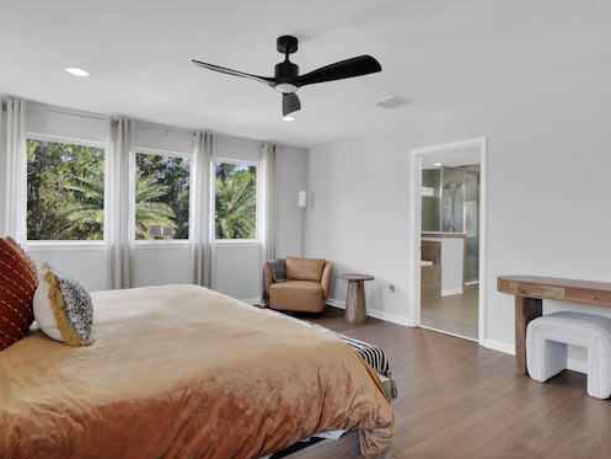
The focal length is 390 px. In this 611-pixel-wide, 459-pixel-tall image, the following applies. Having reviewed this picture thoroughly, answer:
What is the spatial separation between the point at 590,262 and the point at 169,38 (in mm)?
3836

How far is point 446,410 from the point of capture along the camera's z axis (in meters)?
2.65

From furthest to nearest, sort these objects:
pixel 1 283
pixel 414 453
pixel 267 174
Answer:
pixel 267 174, pixel 414 453, pixel 1 283

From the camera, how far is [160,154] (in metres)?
5.03

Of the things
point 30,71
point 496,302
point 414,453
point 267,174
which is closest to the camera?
point 414,453

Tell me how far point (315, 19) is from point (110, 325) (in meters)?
2.14

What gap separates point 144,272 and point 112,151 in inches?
61.1

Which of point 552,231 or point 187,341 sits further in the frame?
point 552,231

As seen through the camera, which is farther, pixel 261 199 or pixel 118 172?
pixel 261 199

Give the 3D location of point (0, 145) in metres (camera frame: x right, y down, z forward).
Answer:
(-3.19, -0.88, 3.86)

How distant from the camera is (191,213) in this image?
5.24 m

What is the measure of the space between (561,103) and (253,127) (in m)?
3.37

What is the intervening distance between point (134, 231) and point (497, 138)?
14.0 ft

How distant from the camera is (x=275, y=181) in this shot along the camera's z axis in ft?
19.8

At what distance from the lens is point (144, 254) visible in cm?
488

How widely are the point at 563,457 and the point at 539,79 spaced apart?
9.76 feet

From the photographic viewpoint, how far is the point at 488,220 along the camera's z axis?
13.5 feet

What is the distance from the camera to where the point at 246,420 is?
1369 millimetres

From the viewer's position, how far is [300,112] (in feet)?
14.6

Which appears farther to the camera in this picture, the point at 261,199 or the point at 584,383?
the point at 261,199

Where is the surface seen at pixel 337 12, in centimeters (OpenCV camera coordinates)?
(19, -132, 235)

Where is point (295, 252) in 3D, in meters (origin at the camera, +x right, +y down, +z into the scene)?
(-0.18, 0.39, 6.49)

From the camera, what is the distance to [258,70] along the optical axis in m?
3.19
